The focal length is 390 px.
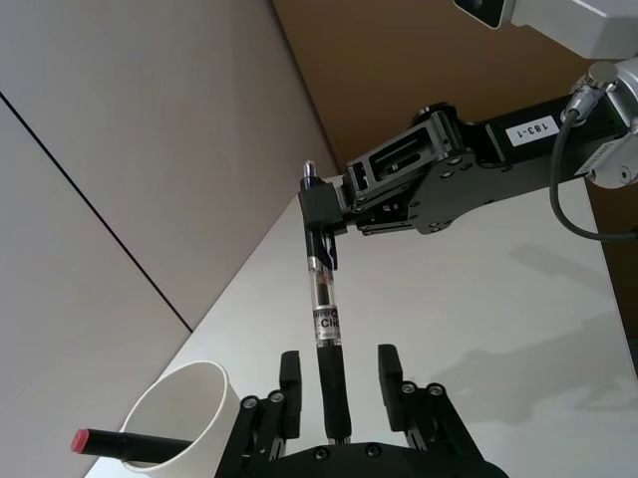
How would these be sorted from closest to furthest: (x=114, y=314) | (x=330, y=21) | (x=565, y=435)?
(x=565, y=435)
(x=114, y=314)
(x=330, y=21)

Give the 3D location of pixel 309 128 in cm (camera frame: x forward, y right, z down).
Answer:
(88.0, -2.5, -23.3)

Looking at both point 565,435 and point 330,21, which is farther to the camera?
point 330,21

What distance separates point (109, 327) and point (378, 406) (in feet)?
1.02

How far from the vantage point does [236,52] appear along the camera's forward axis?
0.68 m

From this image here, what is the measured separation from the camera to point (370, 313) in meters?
0.45

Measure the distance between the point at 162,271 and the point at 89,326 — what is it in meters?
0.11

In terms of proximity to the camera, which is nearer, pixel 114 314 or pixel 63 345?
pixel 63 345

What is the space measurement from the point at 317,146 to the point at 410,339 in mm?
598

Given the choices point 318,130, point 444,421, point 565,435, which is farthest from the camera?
point 318,130

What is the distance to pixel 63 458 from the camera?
38.9 cm

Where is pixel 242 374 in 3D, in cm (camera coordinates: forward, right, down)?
(43.7, -8.7, 15.8)

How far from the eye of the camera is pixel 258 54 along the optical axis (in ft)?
2.40

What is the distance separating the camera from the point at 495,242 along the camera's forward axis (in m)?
0.47

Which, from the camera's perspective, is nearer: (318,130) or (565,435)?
(565,435)

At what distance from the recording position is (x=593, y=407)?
28.6 cm

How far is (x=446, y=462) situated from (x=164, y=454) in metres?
0.23

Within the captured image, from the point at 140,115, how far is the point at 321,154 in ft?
1.55

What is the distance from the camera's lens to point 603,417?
0.28 meters

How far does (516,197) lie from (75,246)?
1.800 ft

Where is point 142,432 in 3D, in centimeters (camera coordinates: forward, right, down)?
(28.8, -13.2, 14.8)

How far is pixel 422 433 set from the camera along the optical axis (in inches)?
5.23

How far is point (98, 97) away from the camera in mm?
462
